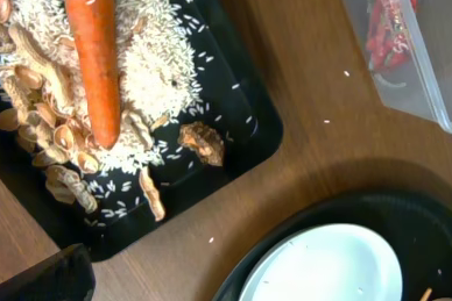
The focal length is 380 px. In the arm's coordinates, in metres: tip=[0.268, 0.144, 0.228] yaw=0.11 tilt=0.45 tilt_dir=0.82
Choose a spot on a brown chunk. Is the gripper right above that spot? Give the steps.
Brown chunk: at (199, 140)
Going straight down, the gripper lands at: (180, 125)
Gap right in the image: about 0.014 m
Gap up in the image: about -0.011 m
Image right, in the arm's axes = (cos(yaw), sin(yaw)) = (cos(0.11), sin(0.11)) = (0.994, 0.110)
Image up, in the arm's axes = (-sin(yaw), cos(yaw)) = (-0.110, 0.994)
Move = gap right * image right + gap up * image up = 0.014 * (0.994, 0.110) + (-0.011) * (-0.110, 0.994) = (0.015, -0.009) m
New position = tip + move = (0.268, 0.144) + (0.015, -0.009) = (0.283, 0.135) m
Distance to move = sqrt(0.015^2 + (-0.009)^2) = 0.017 m
Lined up (within 0.02 m)? 0.017 < 0.02, so yes
